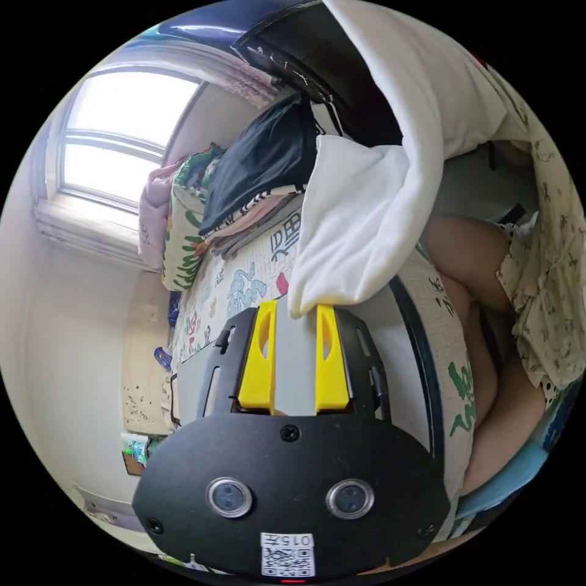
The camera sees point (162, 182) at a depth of seventy-three centimetres.
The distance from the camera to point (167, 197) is seventy-nine centimetres.
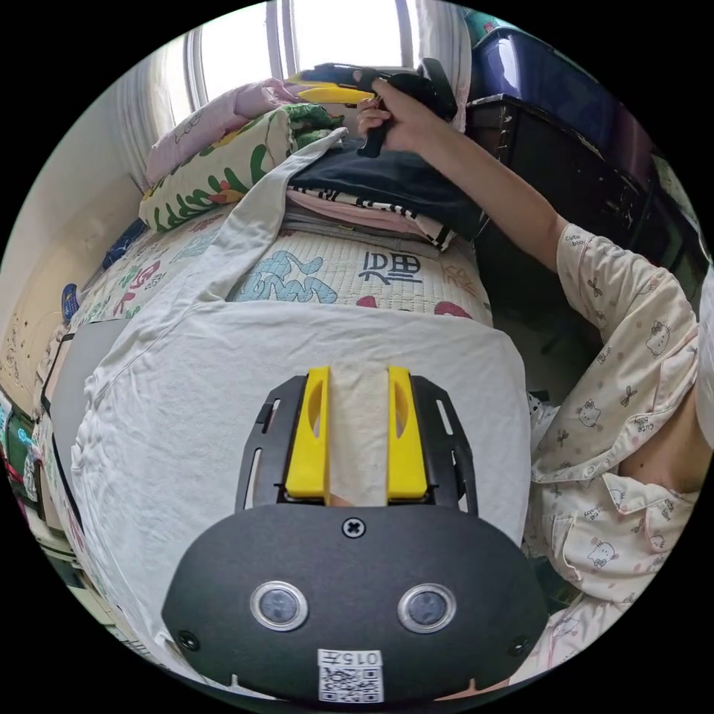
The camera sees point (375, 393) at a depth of twenty-four centimetres.
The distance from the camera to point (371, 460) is twenty centimetres.
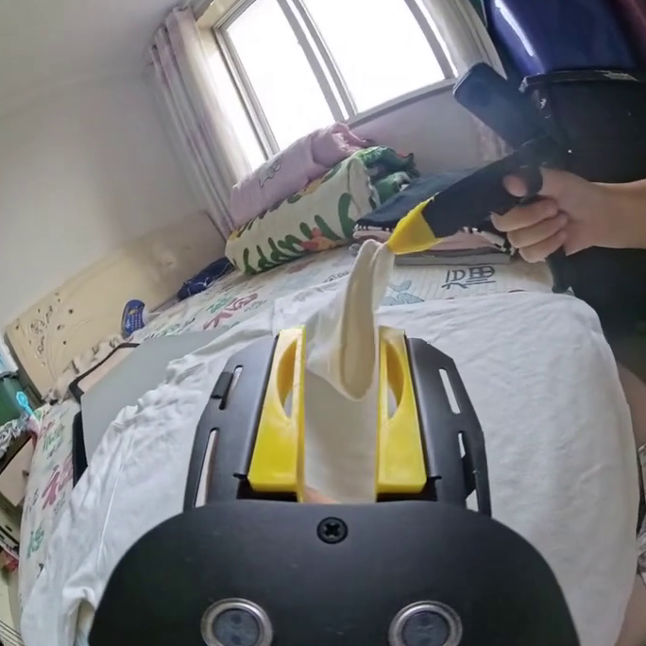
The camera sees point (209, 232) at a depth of two hundred eighty-six centimetres.
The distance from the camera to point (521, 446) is eighteen centimetres.
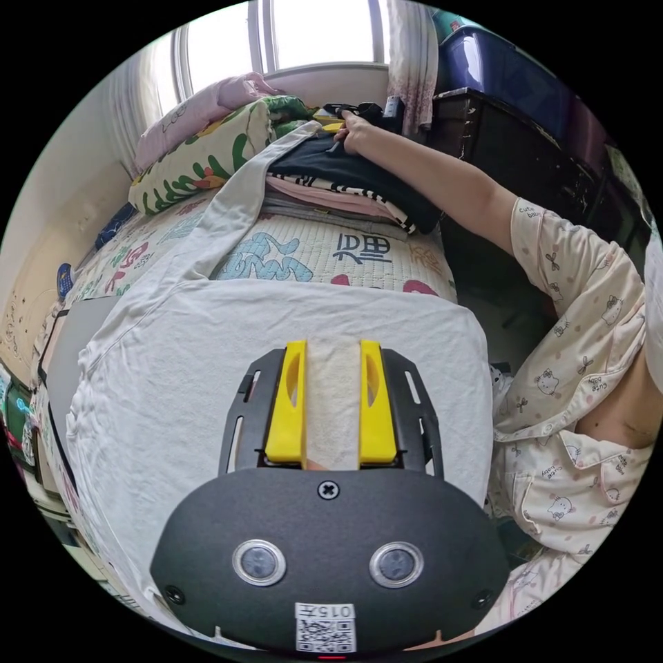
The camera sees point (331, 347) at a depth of twenty-five centimetres.
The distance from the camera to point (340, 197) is thirty-seven centimetres.
